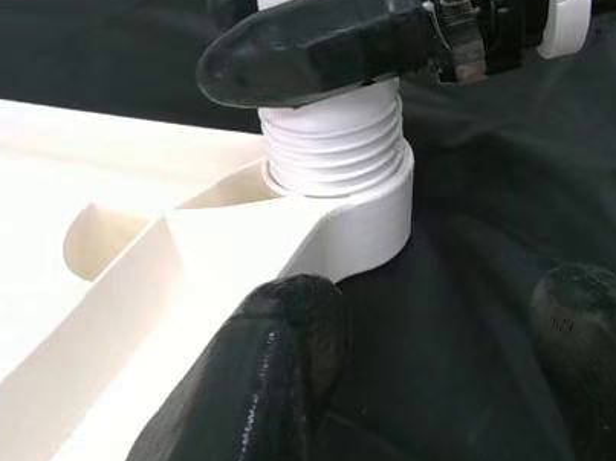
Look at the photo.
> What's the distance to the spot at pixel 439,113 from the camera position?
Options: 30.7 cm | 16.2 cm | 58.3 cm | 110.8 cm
30.7 cm
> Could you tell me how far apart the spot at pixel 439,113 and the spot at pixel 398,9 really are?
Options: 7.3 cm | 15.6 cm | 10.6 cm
15.6 cm
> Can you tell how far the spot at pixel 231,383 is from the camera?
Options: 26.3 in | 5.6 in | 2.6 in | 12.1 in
2.6 in
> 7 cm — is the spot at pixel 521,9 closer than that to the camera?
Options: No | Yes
No
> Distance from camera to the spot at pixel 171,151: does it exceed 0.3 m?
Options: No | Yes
No
